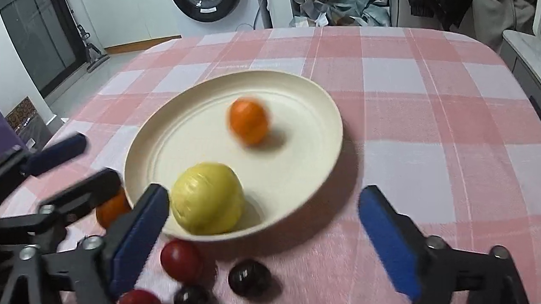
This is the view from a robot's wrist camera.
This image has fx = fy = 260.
I'm about to grab the small orange at pixel (248, 120). How wide is it, in cm?
3.8 cm
Find the distance between the yellow fruit at pixel (208, 198) and the small orange at pixel (248, 120). Report lengths in cm.
8.5 cm
